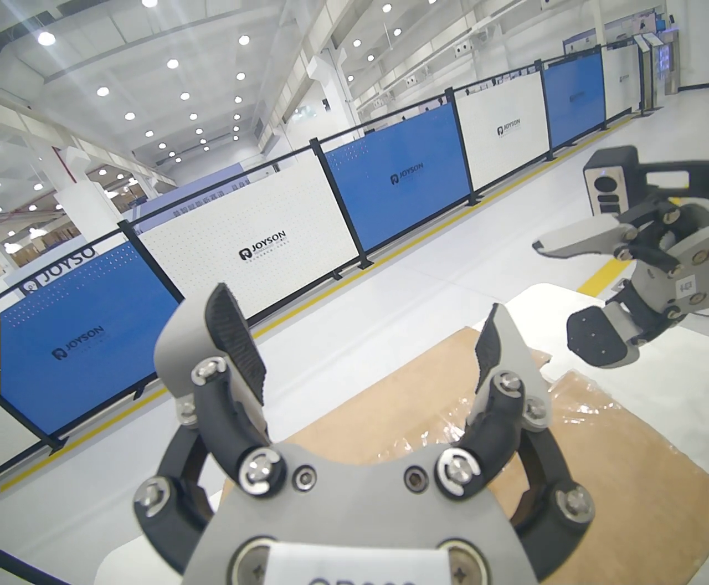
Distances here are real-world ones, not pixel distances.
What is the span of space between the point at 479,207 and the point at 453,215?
267 mm

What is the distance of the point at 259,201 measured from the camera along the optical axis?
208.8 cm

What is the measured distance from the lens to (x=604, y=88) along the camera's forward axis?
10.720ft

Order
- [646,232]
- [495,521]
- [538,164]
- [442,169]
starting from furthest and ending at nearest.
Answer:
[538,164] > [442,169] > [646,232] > [495,521]

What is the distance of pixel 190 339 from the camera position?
0.075m

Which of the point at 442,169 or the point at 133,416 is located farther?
the point at 442,169

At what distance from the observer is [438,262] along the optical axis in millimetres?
2165

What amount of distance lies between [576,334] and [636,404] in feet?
0.683

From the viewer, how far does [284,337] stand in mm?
2055

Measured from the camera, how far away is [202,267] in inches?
79.95

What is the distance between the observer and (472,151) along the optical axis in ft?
9.142

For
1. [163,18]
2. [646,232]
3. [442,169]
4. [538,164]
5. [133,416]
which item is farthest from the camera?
[163,18]

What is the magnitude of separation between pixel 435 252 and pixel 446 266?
1.047ft

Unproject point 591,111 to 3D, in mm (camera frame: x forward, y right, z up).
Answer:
(3299, 3140, 2475)

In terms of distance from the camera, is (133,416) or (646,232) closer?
(646,232)

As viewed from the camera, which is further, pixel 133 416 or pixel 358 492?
pixel 133 416

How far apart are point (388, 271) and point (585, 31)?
644.1 centimetres

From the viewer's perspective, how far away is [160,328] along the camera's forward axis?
6.603 feet

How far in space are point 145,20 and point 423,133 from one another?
17.712 feet

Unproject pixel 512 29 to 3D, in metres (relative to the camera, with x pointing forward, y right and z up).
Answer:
(4.992, 3.140, 5.483)

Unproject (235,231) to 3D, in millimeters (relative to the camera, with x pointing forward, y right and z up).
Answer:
(2069, -996, 481)

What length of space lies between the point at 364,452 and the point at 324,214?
2.308 metres

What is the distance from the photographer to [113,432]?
175.3 centimetres
